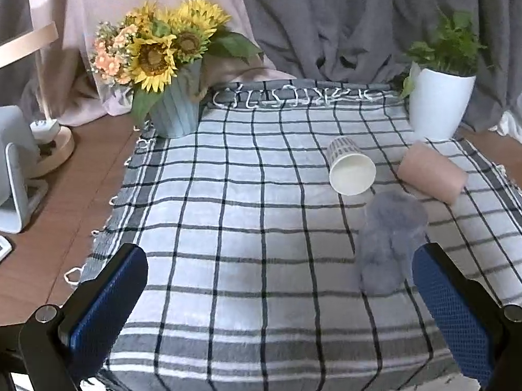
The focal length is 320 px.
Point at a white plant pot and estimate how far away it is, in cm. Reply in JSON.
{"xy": [439, 97], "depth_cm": 56.3}
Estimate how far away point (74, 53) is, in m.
0.67
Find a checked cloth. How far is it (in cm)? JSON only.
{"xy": [252, 308], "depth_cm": 33.4}
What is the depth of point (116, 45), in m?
0.46
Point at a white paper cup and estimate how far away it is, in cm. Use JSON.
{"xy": [352, 168], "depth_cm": 47.4}
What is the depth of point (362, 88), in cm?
74.9
